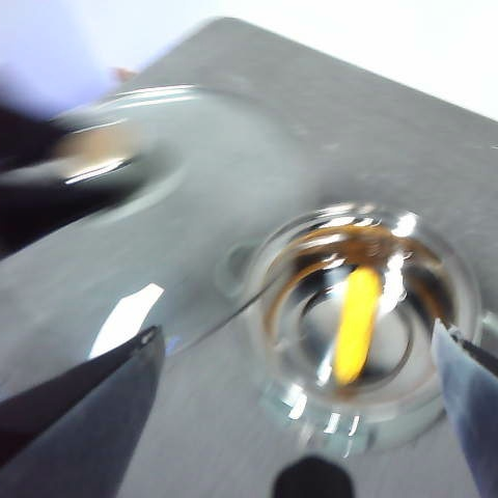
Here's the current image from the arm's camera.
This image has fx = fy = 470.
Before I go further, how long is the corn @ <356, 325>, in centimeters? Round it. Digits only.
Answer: 14
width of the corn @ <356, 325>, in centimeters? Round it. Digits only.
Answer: 4
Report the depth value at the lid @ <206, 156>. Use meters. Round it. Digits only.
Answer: 0.77
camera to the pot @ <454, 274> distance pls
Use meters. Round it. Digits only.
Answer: 0.47
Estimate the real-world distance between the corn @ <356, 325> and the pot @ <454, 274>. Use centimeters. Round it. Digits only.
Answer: 11
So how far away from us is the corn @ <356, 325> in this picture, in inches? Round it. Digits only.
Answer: 20
